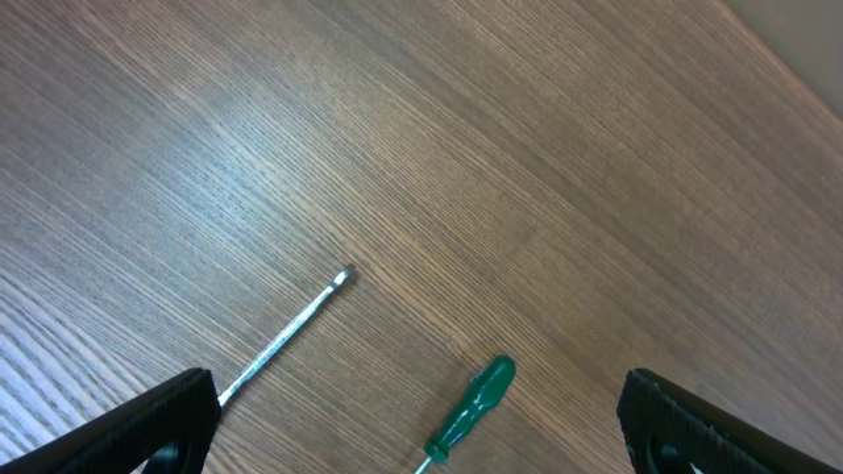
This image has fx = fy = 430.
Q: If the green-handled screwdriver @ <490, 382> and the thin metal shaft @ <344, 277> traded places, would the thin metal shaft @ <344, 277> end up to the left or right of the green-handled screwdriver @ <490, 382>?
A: Right.
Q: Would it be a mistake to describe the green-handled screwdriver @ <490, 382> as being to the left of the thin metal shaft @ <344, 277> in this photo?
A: Yes.
